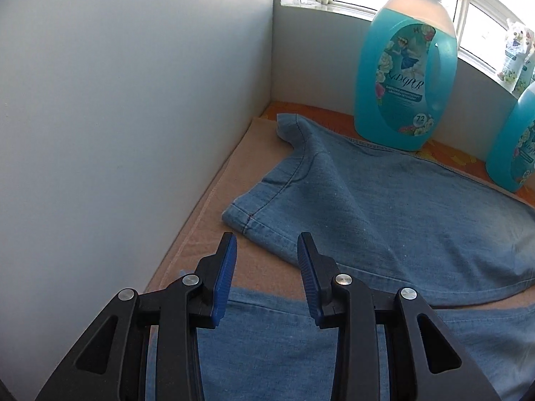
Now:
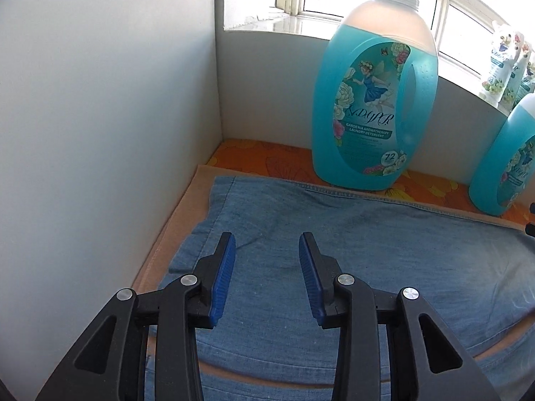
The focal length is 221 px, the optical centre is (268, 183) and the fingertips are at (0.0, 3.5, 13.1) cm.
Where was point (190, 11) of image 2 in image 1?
out of view
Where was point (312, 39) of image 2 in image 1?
[354, 18]
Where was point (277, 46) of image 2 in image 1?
[324, 23]
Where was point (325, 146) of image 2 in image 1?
[368, 106]
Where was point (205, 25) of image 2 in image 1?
out of view
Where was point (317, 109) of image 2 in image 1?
[361, 73]
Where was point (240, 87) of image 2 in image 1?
[291, 55]
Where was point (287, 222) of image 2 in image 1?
[338, 163]
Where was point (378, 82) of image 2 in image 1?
[411, 53]
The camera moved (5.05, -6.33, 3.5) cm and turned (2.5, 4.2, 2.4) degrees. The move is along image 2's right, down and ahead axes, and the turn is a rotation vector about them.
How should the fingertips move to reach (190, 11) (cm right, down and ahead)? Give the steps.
Same point in image 1: out of view, so can't triangulate
Estimated depth ≈ 18.1 cm
Right of the camera ≈ -8.9 cm
Down from the camera ≈ -19.5 cm
From the fingertips = (right, down, depth) - fingertips = (-8.9, -19.5, 18.1) - (0.0, 3.5, 13.1) = (-8.9, -23.0, 5.0) cm
If I closed now, would that point be between the fingertips? no
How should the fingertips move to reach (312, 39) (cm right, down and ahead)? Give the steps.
Same point in image 1: (354, 18)
Lens distortion: too large to triangulate
Estimated depth ≈ 24.3 cm
Right of the camera ≈ 5.9 cm
Down from the camera ≈ -19.2 cm
From the fingertips = (right, down, depth) - fingertips = (5.9, -19.2, 24.3) - (0.0, 3.5, 13.1) = (5.9, -22.7, 11.2) cm
If I closed now, would that point be between the fingertips? no
